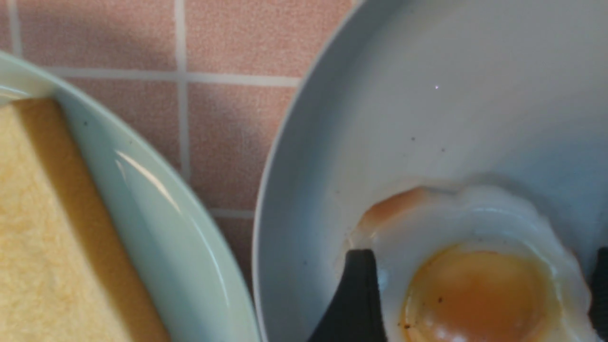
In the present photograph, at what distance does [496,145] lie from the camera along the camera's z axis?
0.123 m

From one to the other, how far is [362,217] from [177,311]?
2.66 inches

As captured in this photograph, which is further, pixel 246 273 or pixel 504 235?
pixel 246 273

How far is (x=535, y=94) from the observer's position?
119mm

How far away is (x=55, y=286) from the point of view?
0.125m

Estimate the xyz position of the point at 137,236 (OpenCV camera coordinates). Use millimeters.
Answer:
(-55, 18, 137)

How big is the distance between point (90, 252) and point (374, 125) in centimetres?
9.0

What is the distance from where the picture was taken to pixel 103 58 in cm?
12.9

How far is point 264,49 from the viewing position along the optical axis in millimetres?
125

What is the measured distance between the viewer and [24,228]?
12.2 centimetres

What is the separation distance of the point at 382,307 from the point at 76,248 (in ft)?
0.291

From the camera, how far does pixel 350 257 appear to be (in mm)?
108

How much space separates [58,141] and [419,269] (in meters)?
0.110

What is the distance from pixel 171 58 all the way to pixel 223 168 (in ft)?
0.117

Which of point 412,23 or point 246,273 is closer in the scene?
point 412,23

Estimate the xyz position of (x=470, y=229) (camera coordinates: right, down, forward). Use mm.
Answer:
(43, 14, 119)

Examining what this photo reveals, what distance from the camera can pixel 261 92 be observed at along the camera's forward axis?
12.7 centimetres

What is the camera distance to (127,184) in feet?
0.438

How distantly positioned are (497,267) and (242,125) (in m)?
0.083

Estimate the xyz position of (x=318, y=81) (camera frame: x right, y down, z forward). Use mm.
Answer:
(2, -27, 120)
